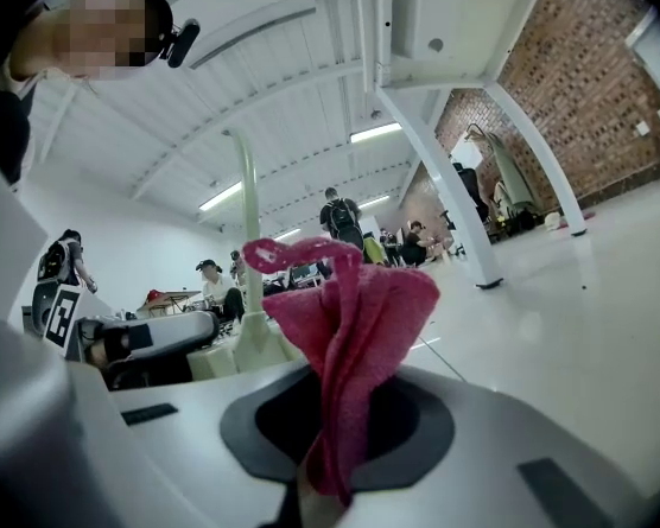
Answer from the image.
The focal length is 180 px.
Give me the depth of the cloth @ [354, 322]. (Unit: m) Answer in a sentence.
The camera is separated from the cloth @ [354, 322] by 0.07m.

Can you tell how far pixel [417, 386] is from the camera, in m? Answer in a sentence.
Measured from the camera, pixel [417, 386] is 0.07m away.

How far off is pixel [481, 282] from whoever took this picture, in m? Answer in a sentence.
Along the camera's viewing axis, pixel [481, 282] is 0.35m out.

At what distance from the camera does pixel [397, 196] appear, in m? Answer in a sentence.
Pixel [397, 196] lies at roughly 5.85m from the camera.

